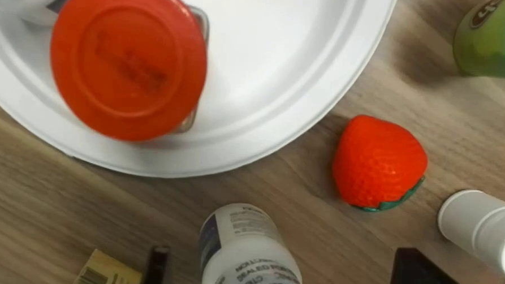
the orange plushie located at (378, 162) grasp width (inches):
1.7
